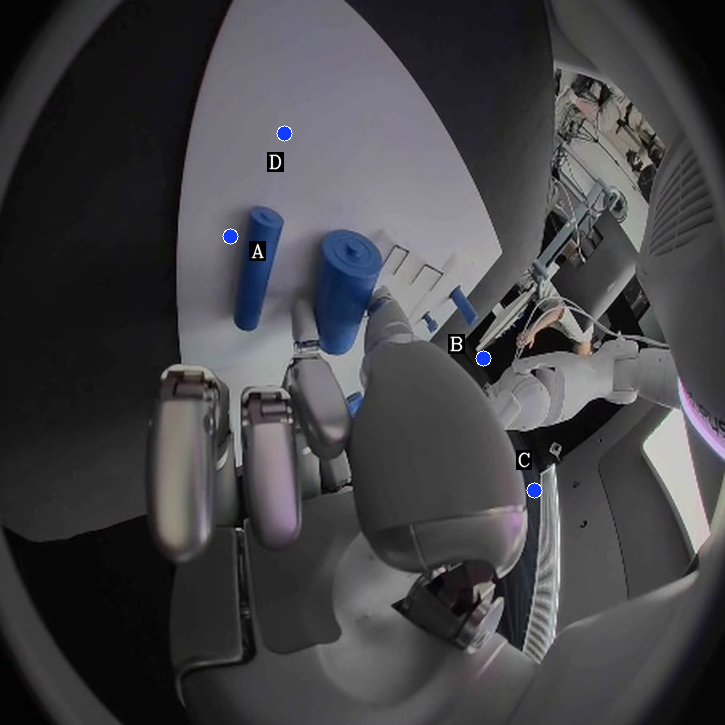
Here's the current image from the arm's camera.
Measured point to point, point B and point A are 284cm apart.
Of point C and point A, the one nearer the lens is point A.
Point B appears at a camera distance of 244cm.
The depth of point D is 6cm.
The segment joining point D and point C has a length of 315cm.
